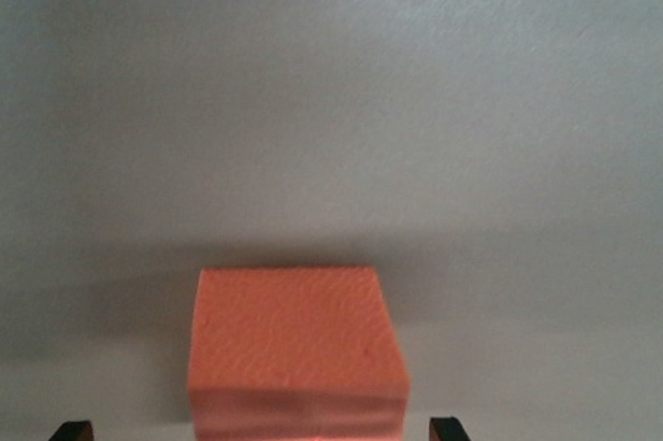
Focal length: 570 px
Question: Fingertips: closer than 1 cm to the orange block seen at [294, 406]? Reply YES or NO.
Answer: NO

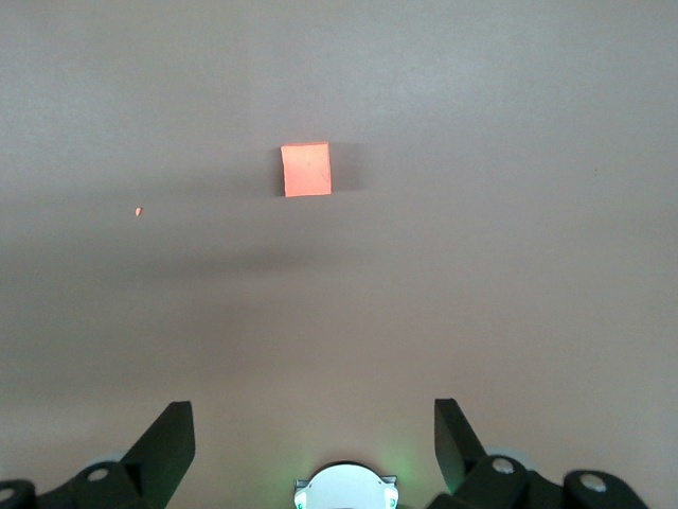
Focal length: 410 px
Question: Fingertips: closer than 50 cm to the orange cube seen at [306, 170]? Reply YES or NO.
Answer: YES

